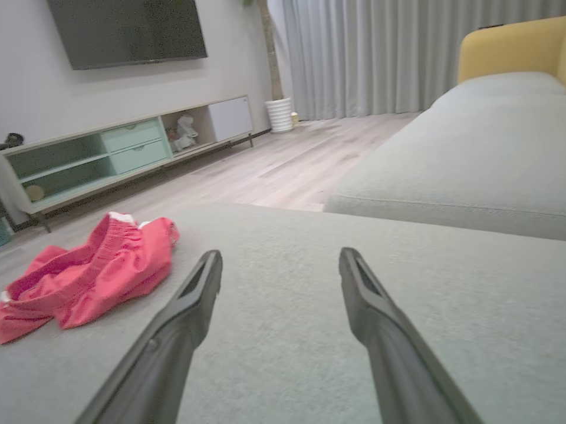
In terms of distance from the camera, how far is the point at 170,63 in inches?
100.91

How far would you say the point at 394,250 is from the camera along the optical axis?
0.297 metres

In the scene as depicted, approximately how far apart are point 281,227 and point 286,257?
0.089 metres

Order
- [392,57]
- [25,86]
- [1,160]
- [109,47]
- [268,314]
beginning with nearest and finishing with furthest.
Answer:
[268,314], [1,160], [25,86], [109,47], [392,57]

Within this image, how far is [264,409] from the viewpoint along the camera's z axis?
6.46 inches

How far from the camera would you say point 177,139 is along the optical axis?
2.537 m

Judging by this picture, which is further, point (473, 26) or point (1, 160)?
point (473, 26)

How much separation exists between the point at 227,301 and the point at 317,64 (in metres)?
4.052

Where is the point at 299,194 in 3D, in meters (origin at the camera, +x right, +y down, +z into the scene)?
(0.087, -0.092, 1.578)

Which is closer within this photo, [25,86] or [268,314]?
[268,314]

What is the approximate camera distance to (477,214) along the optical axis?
451mm

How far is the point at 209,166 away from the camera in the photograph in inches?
100.50

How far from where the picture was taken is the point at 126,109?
7.469ft

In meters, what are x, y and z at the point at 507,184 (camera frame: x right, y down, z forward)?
(0.354, -0.044, 0.461)

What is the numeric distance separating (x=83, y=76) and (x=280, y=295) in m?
2.446

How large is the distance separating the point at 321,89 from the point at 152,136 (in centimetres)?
248.0

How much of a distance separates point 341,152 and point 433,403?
2288 millimetres

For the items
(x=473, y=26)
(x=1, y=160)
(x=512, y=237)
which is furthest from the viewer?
(x=473, y=26)

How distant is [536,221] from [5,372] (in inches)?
25.62

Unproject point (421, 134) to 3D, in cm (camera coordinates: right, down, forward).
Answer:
(36.7, -20.4, 79.1)

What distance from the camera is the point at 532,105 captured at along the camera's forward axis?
927 millimetres

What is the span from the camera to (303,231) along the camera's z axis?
14.82 inches

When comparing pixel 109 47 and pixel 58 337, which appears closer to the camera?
pixel 58 337
